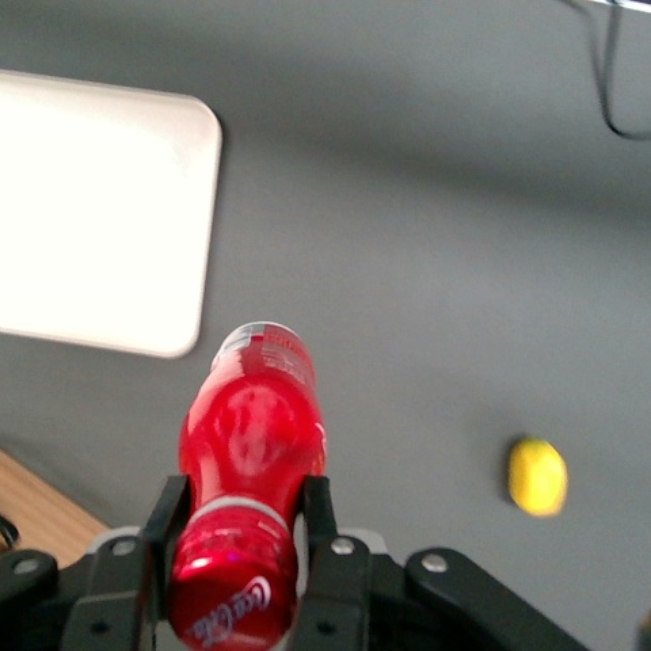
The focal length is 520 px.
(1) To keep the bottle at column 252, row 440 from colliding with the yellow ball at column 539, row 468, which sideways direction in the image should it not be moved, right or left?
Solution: right
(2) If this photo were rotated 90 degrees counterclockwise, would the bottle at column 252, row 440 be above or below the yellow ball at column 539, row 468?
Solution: below
